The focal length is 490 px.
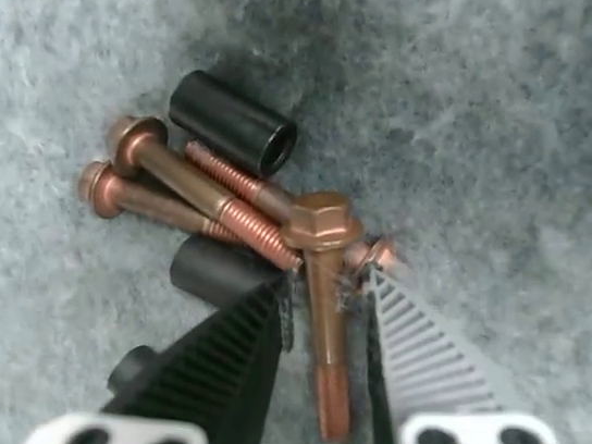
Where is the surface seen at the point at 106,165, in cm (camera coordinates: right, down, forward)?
(-5.7, -1.7, 15.1)

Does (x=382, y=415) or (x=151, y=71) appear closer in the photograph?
(x=382, y=415)

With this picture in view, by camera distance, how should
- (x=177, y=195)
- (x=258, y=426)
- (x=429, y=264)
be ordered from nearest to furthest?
1. (x=258, y=426)
2. (x=429, y=264)
3. (x=177, y=195)

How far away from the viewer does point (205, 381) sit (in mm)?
92

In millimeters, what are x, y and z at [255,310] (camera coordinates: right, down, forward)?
(-9, 20, 113)

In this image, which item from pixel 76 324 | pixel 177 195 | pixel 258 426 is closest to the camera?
pixel 258 426

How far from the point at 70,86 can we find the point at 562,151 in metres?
0.146

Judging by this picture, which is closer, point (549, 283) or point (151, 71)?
point (549, 283)

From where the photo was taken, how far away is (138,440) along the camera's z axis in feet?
0.244

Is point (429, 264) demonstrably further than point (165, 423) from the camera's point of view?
Yes

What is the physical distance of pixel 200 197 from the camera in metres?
0.137

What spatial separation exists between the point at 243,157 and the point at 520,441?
0.289ft

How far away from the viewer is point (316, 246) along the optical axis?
0.117 meters

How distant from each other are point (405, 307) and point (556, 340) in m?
0.043

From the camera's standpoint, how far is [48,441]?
0.242 feet

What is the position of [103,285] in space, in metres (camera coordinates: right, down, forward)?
(-0.065, 0.021, 0.170)

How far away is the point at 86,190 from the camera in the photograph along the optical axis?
0.494 ft

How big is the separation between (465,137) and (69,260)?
0.447 feet

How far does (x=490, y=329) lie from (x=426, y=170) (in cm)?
4.3

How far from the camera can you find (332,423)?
13.7cm

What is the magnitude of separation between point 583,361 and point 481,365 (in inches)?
1.82

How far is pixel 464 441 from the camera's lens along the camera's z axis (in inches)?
2.86

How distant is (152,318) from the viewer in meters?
0.165
